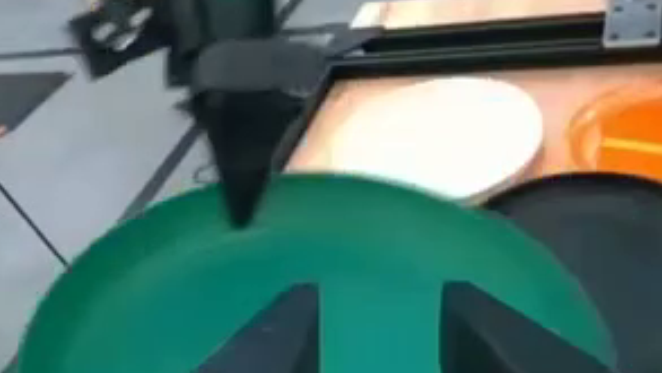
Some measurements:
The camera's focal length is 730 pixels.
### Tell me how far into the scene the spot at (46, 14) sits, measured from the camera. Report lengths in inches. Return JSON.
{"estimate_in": 164.7}

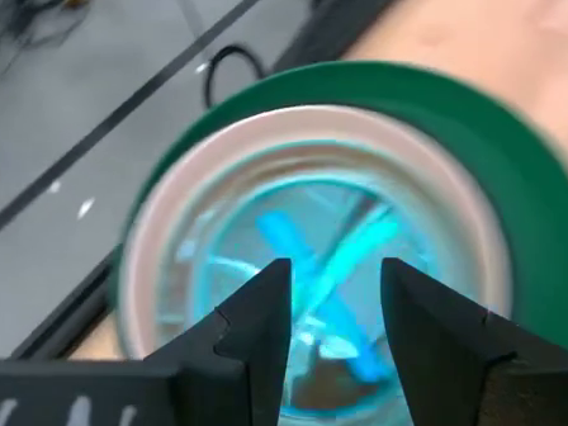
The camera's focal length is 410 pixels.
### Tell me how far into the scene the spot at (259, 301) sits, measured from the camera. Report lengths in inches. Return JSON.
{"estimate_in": 3.1}

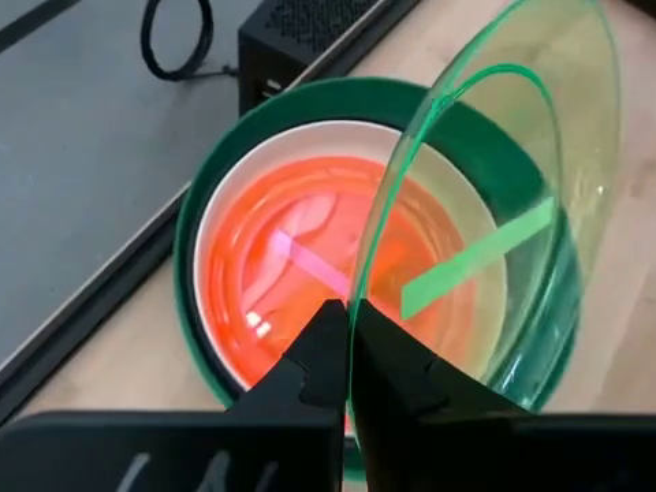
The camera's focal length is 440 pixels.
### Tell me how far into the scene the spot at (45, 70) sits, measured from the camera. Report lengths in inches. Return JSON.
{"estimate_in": 51.2}

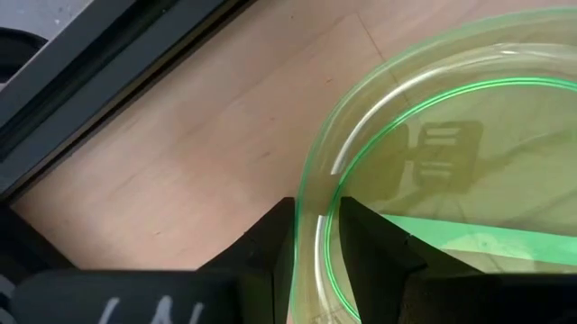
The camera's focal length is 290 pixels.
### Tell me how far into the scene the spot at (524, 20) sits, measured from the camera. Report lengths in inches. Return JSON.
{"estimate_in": 3.2}

